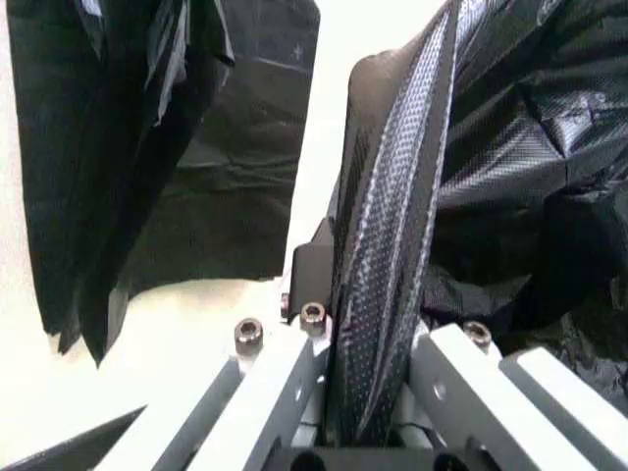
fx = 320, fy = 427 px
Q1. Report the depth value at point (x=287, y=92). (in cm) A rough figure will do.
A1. ~40 centimeters

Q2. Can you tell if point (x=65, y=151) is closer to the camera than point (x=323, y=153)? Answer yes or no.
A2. yes

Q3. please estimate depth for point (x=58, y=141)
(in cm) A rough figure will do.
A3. ~26 centimeters

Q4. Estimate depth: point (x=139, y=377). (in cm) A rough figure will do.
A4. ~48 centimeters

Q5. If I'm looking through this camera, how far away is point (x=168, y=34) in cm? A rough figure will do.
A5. ~25 centimeters

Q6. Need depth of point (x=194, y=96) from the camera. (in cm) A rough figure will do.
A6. ~27 centimeters

